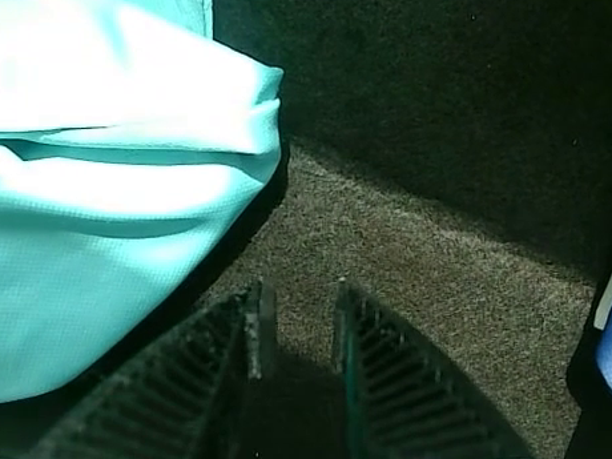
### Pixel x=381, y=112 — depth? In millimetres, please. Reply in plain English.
Measured from the camera, pixel x=381, y=112 is 240 mm away.

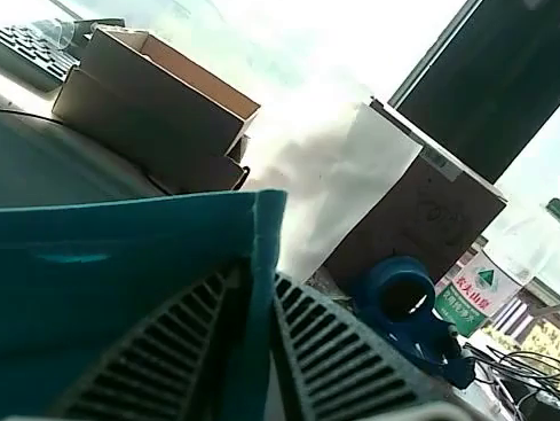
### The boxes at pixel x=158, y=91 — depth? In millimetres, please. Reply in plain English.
Measured from the camera, the boxes at pixel x=158, y=91 is 551 mm away.

